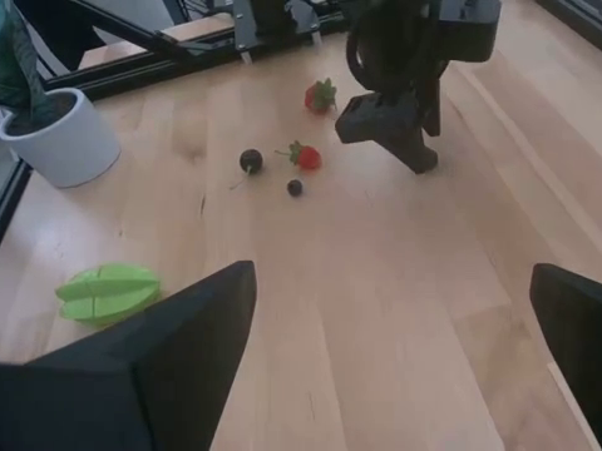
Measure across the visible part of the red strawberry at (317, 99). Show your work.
True size ≈ 3.9 cm
Edges: (307, 108), (333, 86)
Apparent size = √((333 − 307)² + (108 − 86)²) = 34 px
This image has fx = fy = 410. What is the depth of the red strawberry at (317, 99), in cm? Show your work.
Distance = focal length × true size / apparent size = 410 × 3.9 / 34 = 47.0 cm
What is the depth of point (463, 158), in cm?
40.1
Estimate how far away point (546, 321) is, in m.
0.100
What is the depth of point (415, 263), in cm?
33.5
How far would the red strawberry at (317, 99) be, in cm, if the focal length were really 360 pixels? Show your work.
Distance = focal length × true size / apparent size = 360 × 3.9 / 34 = 41.3 cm
